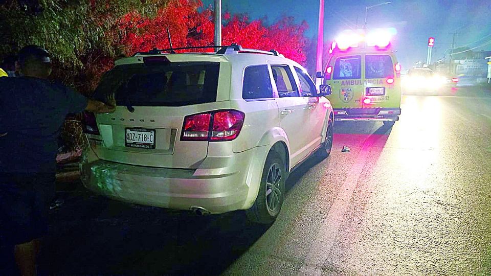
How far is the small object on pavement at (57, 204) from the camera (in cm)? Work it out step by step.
Edges: (50, 204), (63, 204)
True size ≈ 16.1 cm
Size in pixels = 63 − 50 = 13 px
Focal length ≈ 370 px
Distance from the camera = focal length × true size ÷ size in pixels = 370 × 16.1 ÷ 13 = 458.2 cm
